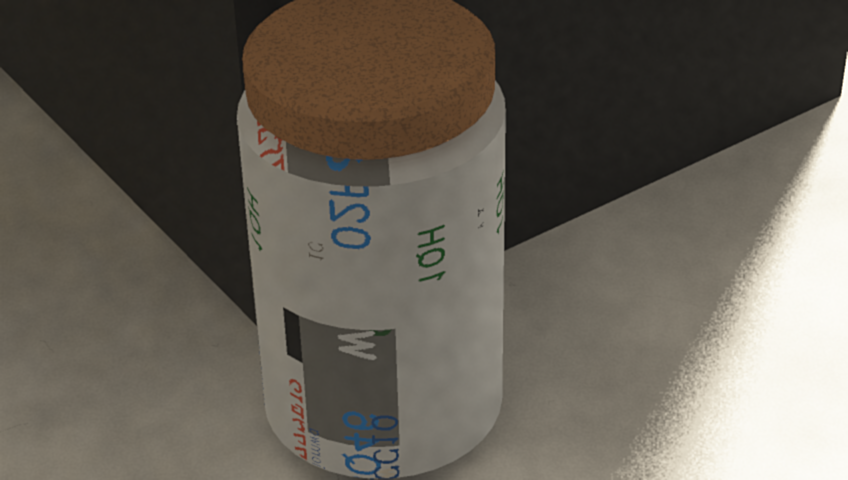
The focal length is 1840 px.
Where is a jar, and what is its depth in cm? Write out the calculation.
Pixel: (376, 230)
Endpoints: (249, 239), (503, 239)
Size in pixels = 503 - 249 = 254 px
Actual size ≈ 7.0 cm
Depth = focal length · actual size / size in pixels = 1840 · 7.0 / 254 = 50.7 cm
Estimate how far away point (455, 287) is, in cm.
50.1
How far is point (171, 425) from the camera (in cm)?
56.3
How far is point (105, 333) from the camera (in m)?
0.598
